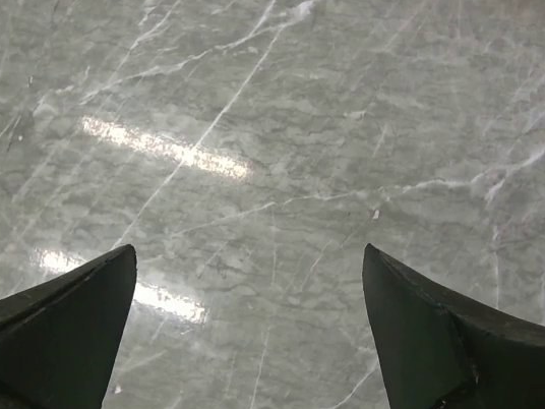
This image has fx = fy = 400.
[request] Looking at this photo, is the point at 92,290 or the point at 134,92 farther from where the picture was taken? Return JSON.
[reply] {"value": "point at 134,92"}
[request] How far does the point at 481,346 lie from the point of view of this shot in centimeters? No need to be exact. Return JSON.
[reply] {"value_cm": 7}
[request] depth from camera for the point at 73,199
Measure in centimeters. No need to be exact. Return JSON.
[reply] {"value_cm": 35}
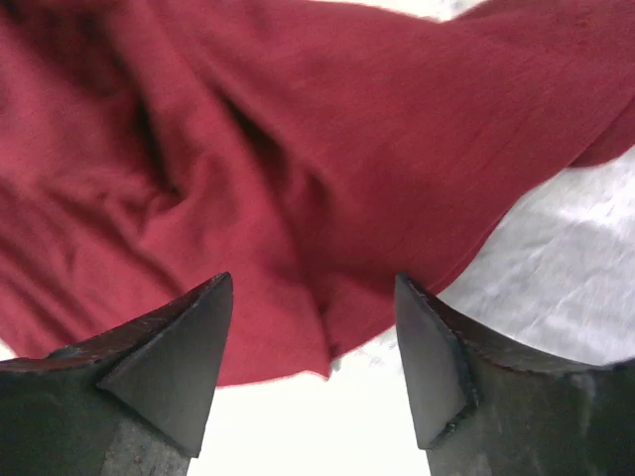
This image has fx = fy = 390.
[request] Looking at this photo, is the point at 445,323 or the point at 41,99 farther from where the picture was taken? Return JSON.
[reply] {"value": "point at 41,99"}
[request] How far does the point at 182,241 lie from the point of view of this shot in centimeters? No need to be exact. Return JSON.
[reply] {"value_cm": 19}
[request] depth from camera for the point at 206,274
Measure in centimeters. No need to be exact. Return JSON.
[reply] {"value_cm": 20}
